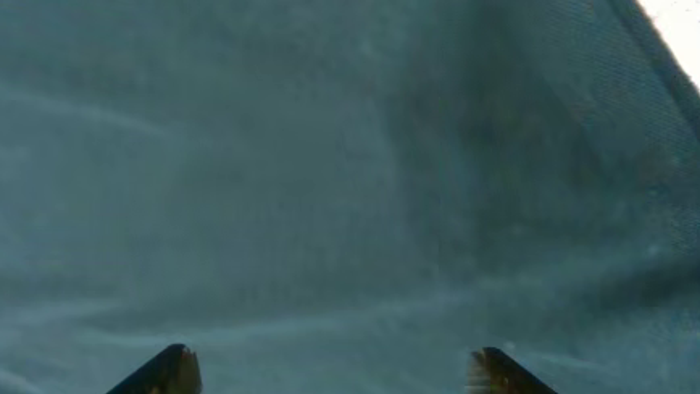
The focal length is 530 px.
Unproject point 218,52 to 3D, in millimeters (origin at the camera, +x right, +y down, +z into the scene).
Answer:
(-41, -45, 159)

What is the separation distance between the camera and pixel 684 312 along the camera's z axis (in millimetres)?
148

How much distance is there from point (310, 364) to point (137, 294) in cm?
9.5

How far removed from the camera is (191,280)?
0.763 feet

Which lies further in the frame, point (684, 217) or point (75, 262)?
point (75, 262)

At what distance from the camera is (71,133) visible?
0.685 feet

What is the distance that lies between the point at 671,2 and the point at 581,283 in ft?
0.263

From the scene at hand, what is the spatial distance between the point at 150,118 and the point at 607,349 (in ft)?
0.560

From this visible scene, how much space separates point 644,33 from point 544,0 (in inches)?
0.87

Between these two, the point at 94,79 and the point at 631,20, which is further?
the point at 94,79

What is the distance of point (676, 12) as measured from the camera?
10.9 centimetres

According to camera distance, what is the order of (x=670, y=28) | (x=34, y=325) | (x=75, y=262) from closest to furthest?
(x=670, y=28) → (x=75, y=262) → (x=34, y=325)

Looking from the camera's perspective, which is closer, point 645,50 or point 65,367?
point 645,50

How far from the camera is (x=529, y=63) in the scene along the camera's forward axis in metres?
0.126

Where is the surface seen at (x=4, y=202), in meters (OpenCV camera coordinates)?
(-0.179, 0.003, 0.263)

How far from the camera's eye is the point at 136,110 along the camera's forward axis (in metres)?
0.187

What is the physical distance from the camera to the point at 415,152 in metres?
0.152

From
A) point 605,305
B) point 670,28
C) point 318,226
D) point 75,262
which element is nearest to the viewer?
point 670,28

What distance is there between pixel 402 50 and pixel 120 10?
95 mm

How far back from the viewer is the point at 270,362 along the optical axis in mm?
244

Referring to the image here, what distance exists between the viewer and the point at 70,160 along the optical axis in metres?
0.220

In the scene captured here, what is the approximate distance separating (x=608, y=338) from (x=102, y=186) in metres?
0.200

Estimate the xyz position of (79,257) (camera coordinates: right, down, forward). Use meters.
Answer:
(-0.137, 0.031, 0.260)
